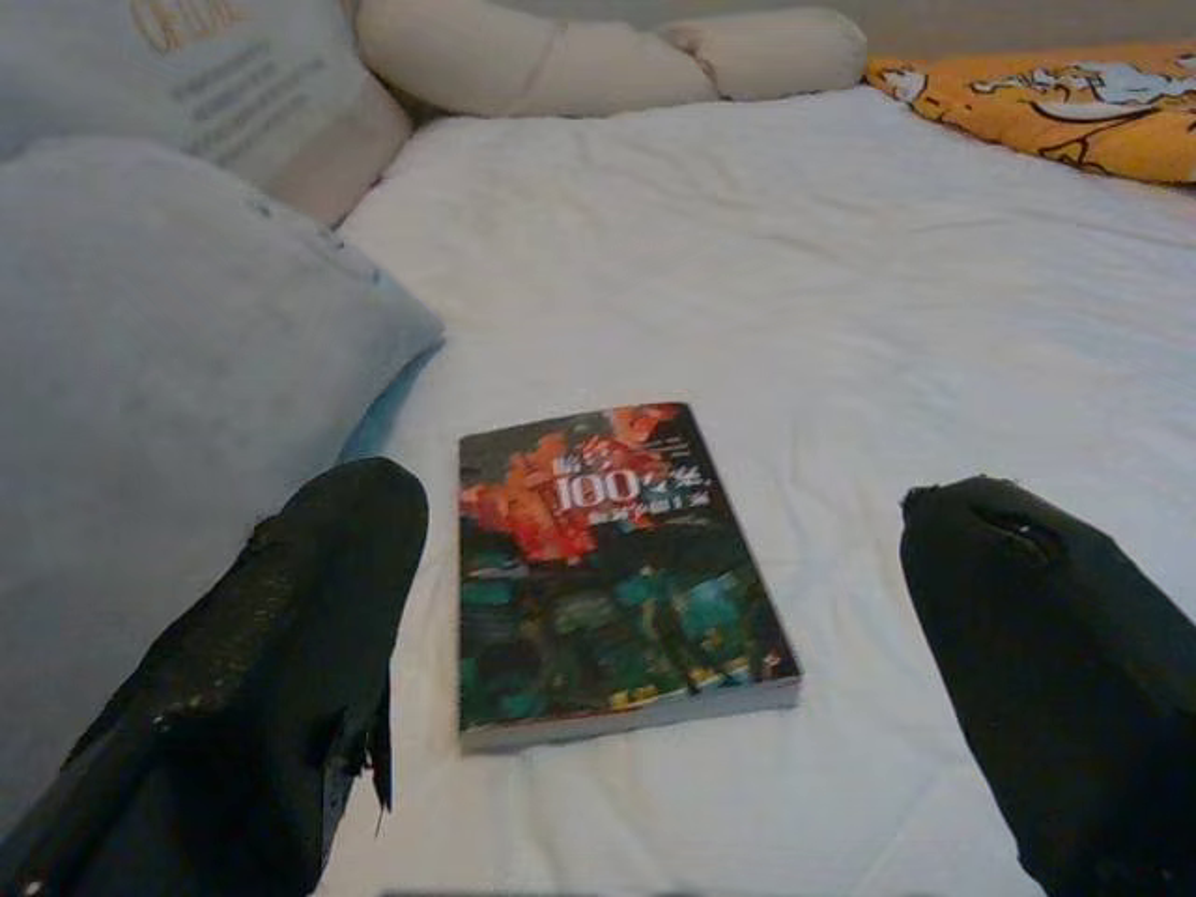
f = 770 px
* **the book width:** 0.14 metres.
